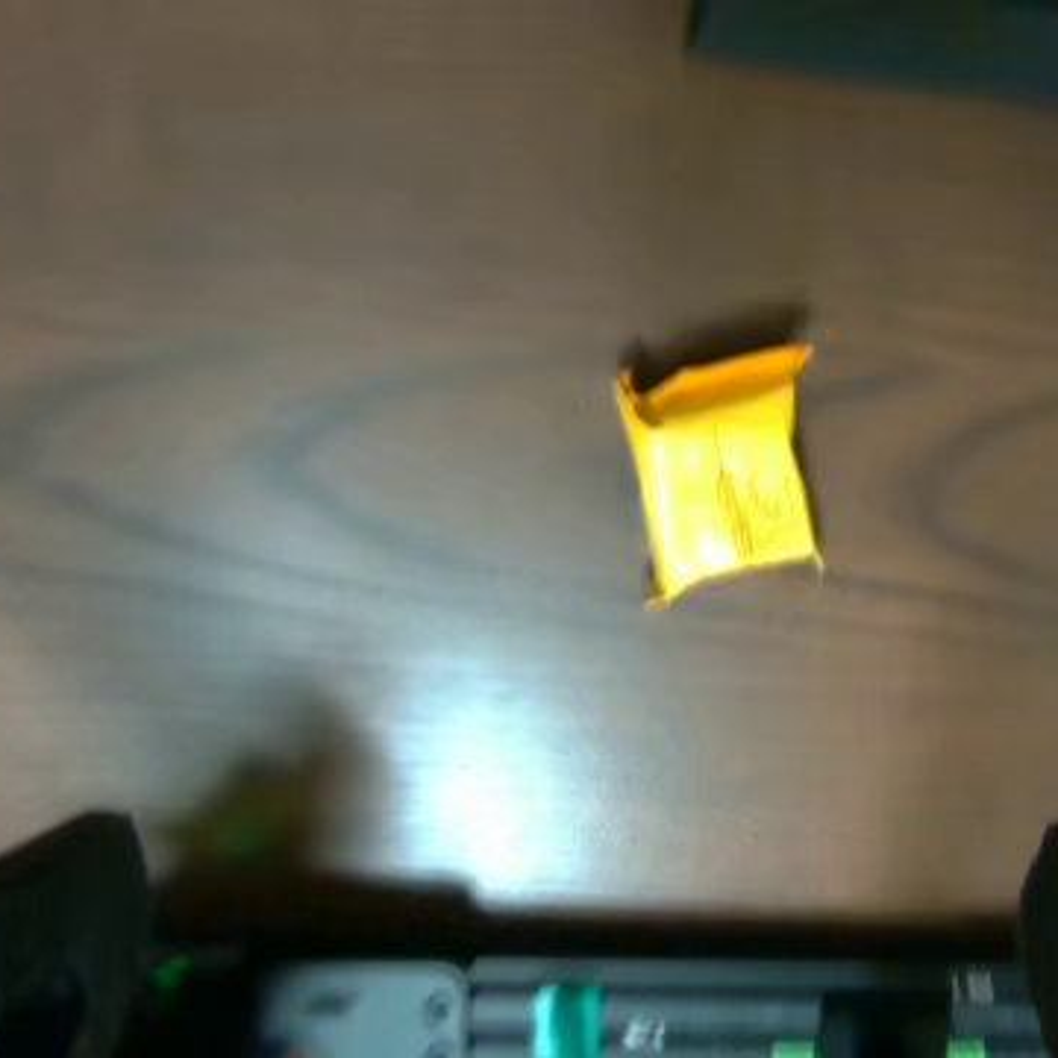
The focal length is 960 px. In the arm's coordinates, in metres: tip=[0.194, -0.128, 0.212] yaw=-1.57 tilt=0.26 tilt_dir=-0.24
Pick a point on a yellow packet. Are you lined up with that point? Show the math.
Yellow packet: pixel (709, 424)
Spot straight below the gripper: (533, 494)
Error right in the picture: about 0.053 m
Error up in the picture: about 0.025 m
Picture right, in the arm's axes = (cos(yaw), sin(yaw)) = (cos(-1.57), sin(-1.57)) = (0.001, -1.000)
Picture up, in the arm's axes = (-sin(yaw), cos(yaw)) = (1.000, 0.001)
Move = error right * picture right + error up * picture up = 0.053 * (0.001, -1.000) + 0.025 * (1.000, 0.001) = (0.025, -0.053) m
Target = tip + move = (0.194, -0.128) + (0.025, -0.053) = (0.219, -0.181) m
Length of the move = sqrt(0.025^2 + (-0.053)^2) = 0.059 m
Lined up (within 0.02 m)? 0.059 >= 0.02, so no
